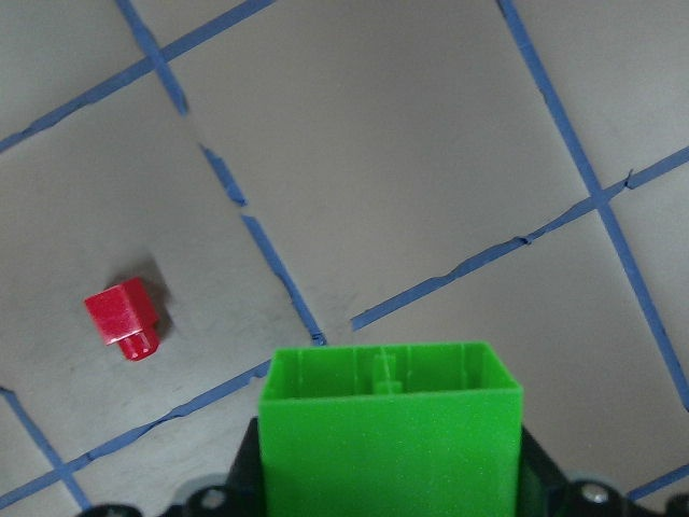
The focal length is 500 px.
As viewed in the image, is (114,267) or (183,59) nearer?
(183,59)

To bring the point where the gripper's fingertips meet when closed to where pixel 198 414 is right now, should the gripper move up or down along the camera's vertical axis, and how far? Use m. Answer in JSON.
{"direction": "down", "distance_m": 0.066}

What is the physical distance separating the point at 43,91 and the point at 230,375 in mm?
249

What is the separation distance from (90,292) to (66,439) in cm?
12.5

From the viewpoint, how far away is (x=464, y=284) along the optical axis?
15.04 inches

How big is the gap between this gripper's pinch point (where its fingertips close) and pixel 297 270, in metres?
0.230

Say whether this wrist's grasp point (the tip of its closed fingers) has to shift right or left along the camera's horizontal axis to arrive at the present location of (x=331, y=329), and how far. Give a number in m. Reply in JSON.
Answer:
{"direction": "left", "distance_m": 0.024}

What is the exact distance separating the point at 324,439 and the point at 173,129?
0.306 meters

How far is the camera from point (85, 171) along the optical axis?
0.367 metres

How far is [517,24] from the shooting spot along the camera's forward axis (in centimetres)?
35.4

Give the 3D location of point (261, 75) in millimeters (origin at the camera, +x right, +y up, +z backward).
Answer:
(-61, 130, -358)

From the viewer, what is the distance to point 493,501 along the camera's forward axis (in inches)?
4.81

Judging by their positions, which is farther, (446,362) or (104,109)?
(104,109)

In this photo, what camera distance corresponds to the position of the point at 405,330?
0.388 metres

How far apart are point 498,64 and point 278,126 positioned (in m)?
0.164

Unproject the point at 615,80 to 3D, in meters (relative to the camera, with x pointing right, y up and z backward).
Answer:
(0.194, 0.129, -0.360)

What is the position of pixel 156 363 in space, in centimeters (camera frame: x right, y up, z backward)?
(-14.8, -8.2, -39.0)

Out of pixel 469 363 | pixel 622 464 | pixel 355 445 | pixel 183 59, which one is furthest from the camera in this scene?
pixel 622 464

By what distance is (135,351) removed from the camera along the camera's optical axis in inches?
14.31

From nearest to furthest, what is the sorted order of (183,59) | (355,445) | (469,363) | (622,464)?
(355,445)
(469,363)
(183,59)
(622,464)

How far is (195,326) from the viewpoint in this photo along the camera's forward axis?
15.20 inches

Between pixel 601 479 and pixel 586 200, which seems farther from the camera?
pixel 601 479

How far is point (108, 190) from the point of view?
36.9cm

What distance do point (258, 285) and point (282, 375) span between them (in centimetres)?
24.8

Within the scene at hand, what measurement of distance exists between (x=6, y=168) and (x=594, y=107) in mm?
432

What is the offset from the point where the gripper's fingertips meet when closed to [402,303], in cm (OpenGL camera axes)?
(3.1, 2.3, -22.4)

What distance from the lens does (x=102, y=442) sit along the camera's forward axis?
400mm
